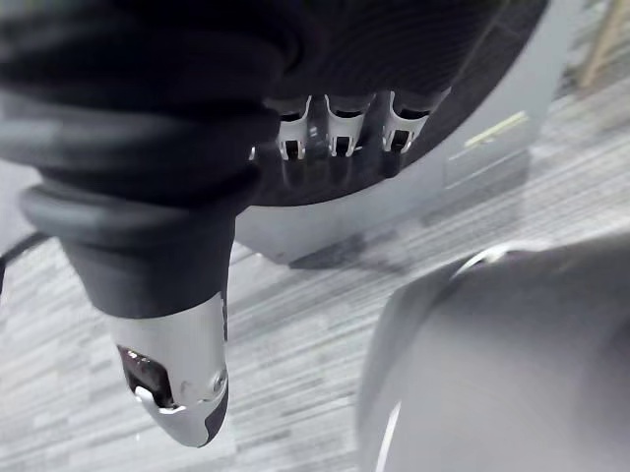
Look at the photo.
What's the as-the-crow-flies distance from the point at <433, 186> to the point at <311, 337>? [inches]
~15.2 in.
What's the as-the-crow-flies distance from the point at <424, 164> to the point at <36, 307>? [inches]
~56.3 in.
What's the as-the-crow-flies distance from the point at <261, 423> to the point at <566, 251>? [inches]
~25.8 in.
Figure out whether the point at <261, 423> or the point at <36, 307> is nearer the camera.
The point at <261, 423>.
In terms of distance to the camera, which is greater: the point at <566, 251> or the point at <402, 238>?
The point at <402, 238>.
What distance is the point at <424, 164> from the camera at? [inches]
~18.3 in.
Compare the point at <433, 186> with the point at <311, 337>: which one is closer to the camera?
The point at <433, 186>.
